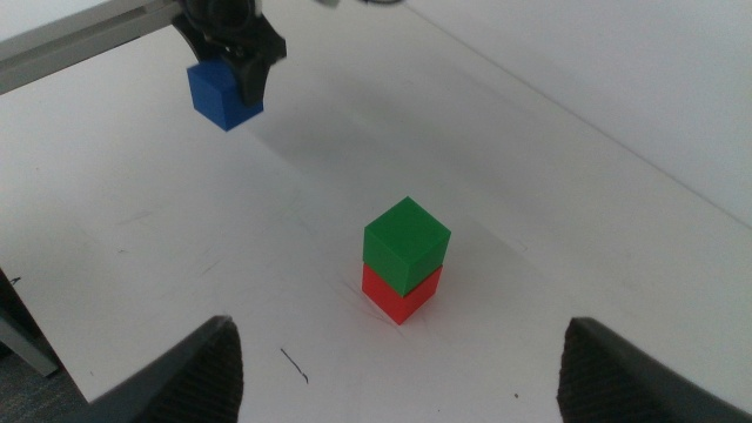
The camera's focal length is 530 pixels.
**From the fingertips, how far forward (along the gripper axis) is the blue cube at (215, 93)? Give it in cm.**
About 39.6 cm.

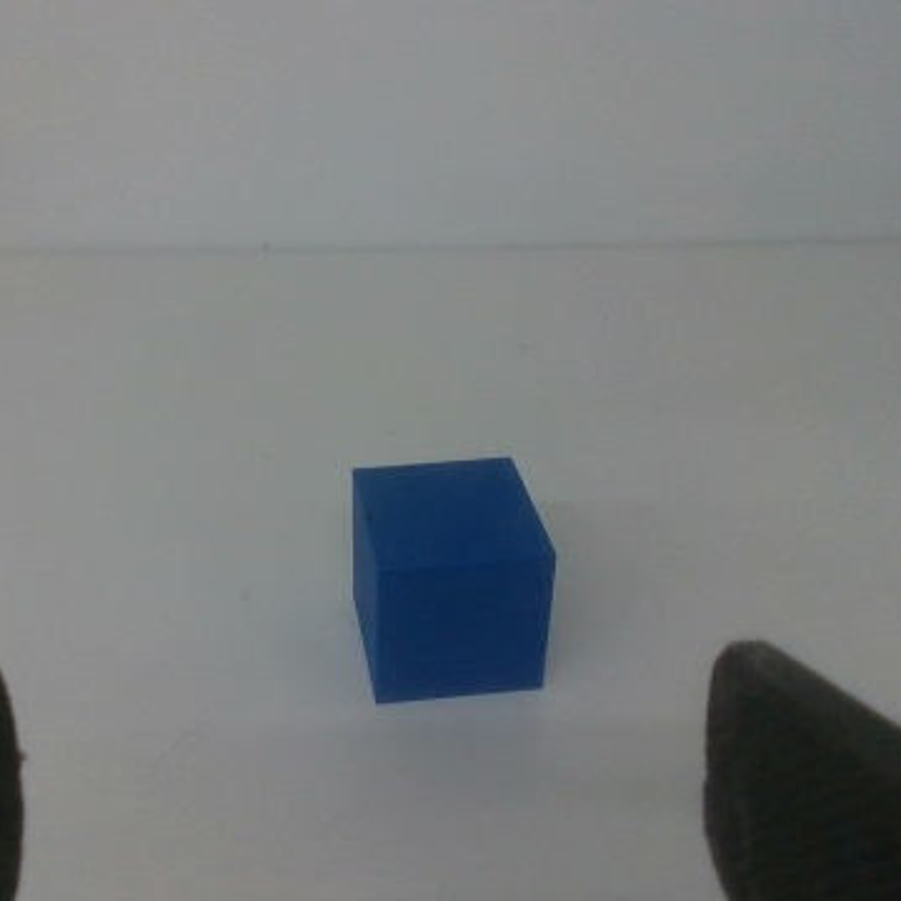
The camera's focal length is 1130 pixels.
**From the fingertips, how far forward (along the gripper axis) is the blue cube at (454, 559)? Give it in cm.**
About 17.6 cm.

